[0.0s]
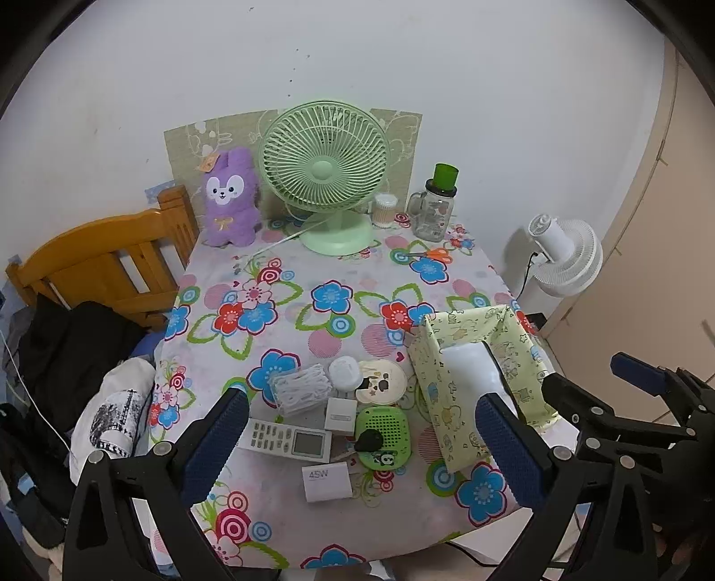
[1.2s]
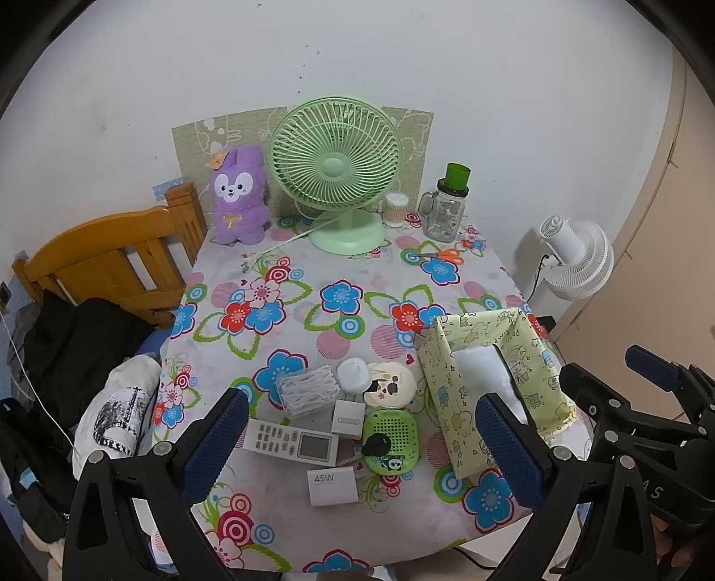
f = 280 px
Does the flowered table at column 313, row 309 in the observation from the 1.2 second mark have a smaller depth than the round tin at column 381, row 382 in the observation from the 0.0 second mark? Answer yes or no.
no
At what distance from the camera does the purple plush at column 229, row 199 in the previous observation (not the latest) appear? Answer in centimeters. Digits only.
49.9
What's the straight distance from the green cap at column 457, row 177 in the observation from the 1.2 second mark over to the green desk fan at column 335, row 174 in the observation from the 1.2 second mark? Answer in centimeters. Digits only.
27.8
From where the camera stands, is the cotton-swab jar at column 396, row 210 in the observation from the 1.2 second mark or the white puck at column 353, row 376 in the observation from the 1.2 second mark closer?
white puck
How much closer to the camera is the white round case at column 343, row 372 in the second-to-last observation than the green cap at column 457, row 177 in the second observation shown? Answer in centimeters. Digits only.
12.1
